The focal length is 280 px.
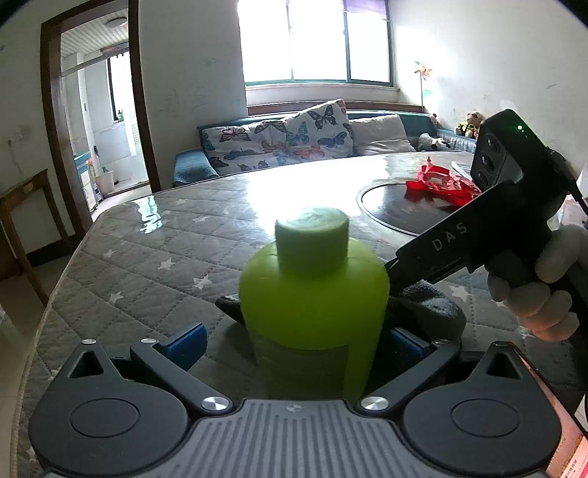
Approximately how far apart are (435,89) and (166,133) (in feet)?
8.39

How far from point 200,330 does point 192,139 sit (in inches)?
77.15

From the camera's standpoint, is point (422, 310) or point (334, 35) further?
point (334, 35)

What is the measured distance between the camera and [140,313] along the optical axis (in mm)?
228

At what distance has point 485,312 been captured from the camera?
199mm

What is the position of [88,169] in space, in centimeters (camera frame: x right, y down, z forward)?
(-240.2, -106.6, 237.7)

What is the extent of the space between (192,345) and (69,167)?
2.35 meters

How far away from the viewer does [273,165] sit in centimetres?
165.8

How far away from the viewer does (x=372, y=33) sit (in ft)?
7.52

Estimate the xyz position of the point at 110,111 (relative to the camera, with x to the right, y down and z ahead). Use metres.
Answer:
(-2.678, -2.165, 2.841)

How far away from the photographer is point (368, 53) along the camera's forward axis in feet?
7.97

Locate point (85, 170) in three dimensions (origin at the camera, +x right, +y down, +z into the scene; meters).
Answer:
(-2.344, -1.017, 2.269)

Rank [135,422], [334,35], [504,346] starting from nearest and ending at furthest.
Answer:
1. [135,422]
2. [504,346]
3. [334,35]

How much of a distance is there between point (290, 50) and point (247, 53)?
0.45 meters

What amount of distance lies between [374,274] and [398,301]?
56mm

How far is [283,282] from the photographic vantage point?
0.10 m

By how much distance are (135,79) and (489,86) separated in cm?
283.0

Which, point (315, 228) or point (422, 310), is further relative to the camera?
point (422, 310)

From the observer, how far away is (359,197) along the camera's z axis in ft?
1.41

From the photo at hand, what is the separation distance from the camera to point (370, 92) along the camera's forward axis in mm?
2621

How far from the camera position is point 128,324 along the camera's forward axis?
0.21 meters

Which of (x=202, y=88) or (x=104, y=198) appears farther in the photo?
(x=104, y=198)

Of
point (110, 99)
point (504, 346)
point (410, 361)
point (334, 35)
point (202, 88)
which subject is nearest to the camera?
point (504, 346)
